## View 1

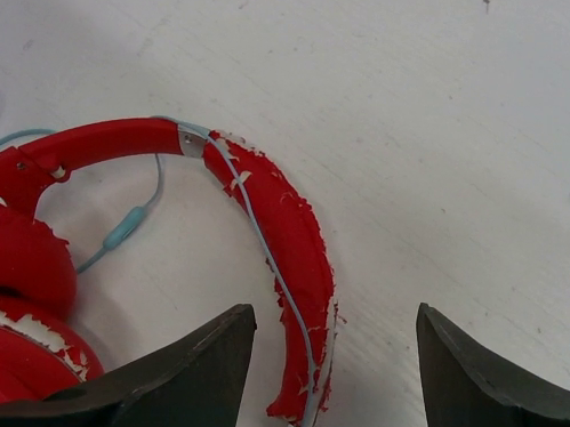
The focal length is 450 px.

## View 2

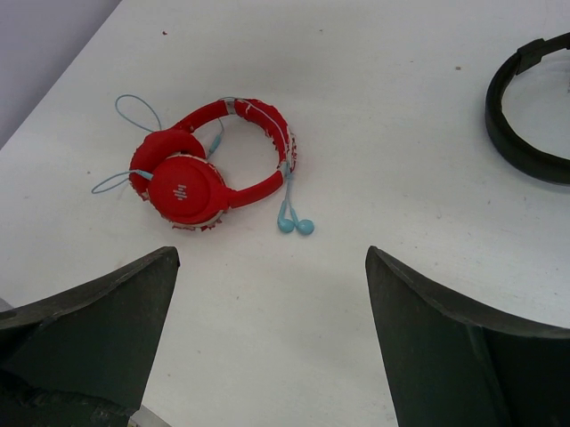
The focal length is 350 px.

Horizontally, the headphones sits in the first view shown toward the left.
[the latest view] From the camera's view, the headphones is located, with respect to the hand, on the left.
